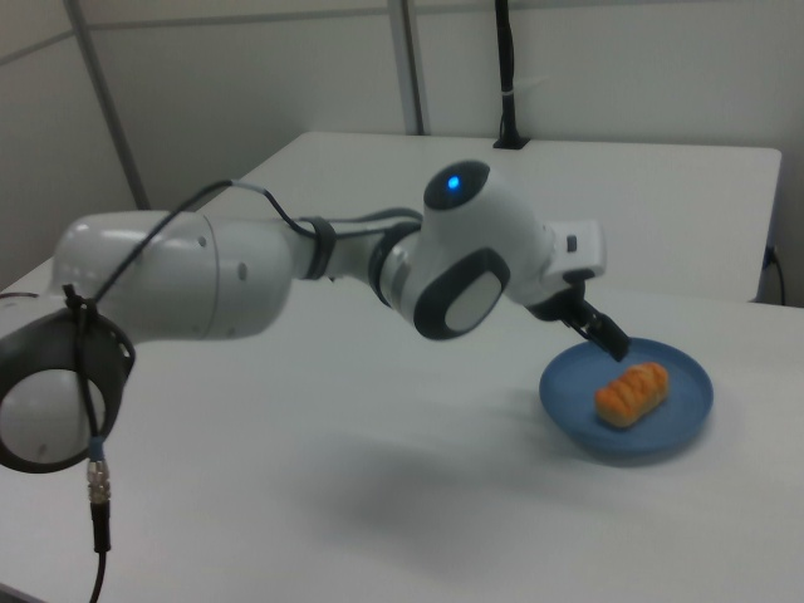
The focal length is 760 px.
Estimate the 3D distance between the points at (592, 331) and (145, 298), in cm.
49.9
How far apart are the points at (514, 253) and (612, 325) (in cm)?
17.5
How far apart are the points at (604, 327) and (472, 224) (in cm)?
23.2
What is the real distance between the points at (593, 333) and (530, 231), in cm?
16.5
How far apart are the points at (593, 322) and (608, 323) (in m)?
0.02
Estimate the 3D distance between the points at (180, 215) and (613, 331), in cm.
50.2
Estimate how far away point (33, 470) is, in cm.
53.1
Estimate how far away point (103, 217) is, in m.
0.60
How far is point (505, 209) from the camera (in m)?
0.74
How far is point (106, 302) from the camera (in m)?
0.58
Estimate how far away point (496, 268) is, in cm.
76.1
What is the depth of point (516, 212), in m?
0.76
